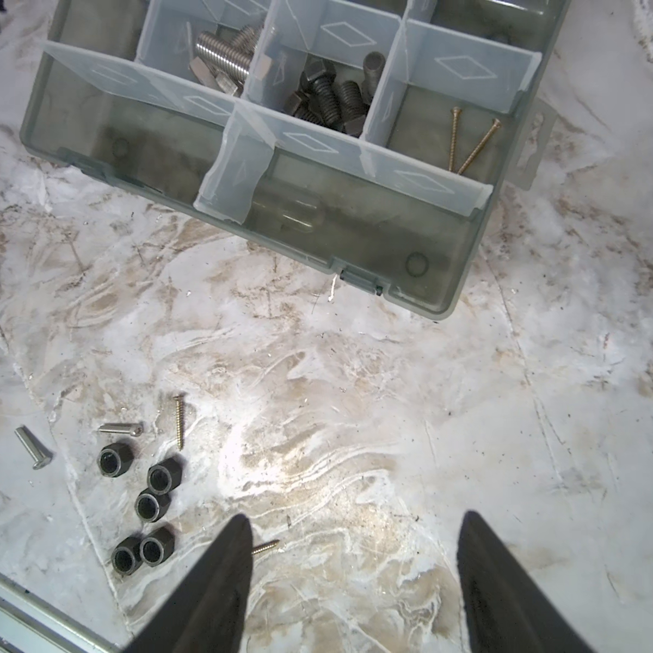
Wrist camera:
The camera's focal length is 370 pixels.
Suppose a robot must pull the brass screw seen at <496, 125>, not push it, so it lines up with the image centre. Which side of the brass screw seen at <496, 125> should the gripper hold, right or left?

left

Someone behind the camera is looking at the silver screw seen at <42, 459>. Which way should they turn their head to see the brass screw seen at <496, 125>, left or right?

right

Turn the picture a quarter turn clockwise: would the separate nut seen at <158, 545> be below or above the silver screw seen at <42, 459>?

below

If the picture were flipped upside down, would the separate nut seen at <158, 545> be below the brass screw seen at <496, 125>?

no

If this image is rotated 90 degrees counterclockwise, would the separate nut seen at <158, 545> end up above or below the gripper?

below

